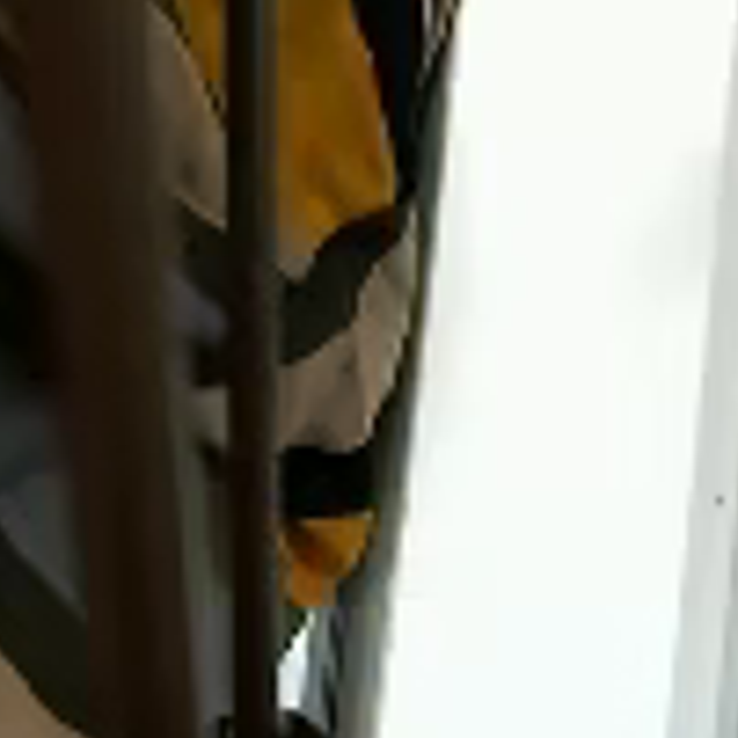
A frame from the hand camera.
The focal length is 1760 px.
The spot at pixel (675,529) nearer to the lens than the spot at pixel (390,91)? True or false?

false

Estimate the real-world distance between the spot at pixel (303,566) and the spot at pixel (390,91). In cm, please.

about 7.8 cm

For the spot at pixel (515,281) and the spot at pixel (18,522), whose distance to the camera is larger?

the spot at pixel (515,281)

